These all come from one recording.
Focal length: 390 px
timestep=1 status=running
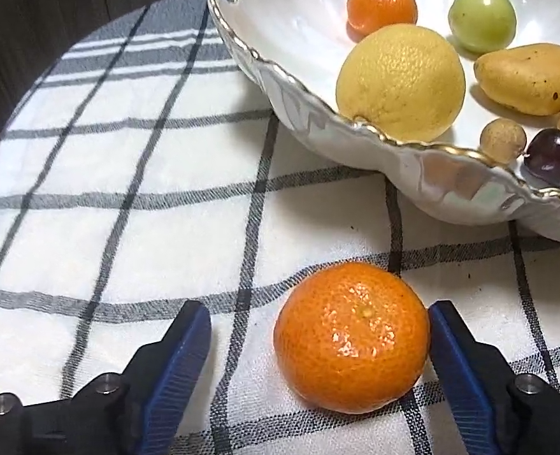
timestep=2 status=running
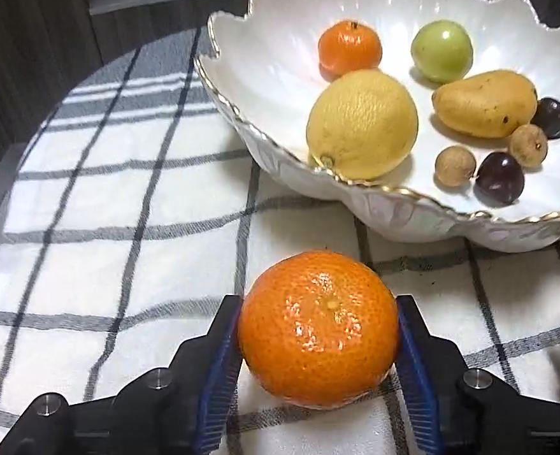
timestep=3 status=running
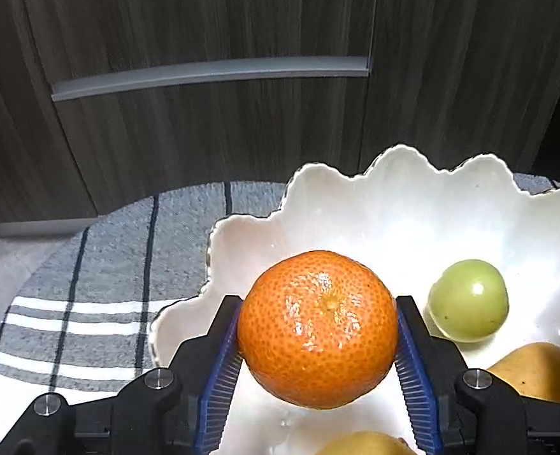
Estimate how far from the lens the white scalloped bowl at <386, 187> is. 24.0 cm
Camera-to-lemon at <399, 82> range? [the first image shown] 13.7 cm
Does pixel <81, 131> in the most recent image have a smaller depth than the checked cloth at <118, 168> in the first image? no
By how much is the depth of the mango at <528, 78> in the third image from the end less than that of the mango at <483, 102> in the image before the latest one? 3.8 cm
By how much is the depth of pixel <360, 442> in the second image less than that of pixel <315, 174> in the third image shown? 9.5 cm
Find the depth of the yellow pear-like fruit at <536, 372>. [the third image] 15.9 cm
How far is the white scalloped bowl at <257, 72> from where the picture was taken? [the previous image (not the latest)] 24.0 cm
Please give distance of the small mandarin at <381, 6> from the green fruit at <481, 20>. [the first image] 6.6 cm
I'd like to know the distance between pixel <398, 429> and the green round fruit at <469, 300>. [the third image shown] 8.0 cm
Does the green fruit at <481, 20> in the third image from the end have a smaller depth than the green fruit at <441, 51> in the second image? yes
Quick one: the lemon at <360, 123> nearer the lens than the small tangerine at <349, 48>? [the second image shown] yes
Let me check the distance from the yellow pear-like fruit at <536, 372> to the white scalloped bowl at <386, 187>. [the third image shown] 14.4 cm
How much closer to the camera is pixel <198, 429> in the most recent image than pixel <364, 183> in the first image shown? 10.7 cm
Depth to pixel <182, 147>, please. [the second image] 24.6 cm
